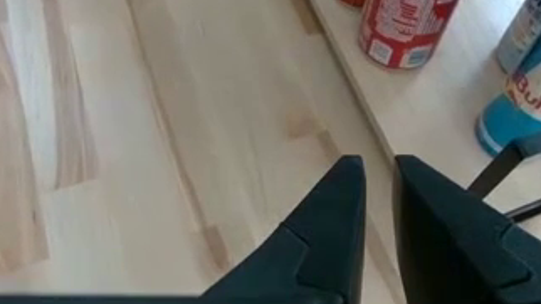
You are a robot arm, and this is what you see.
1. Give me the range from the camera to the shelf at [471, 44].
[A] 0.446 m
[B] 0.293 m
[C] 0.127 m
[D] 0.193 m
[A] 0.446 m
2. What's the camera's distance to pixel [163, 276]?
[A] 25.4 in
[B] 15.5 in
[B] 15.5 in
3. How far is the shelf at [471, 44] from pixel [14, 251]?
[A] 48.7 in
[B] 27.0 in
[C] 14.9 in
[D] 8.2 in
[C] 14.9 in
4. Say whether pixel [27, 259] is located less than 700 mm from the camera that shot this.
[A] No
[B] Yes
[B] Yes
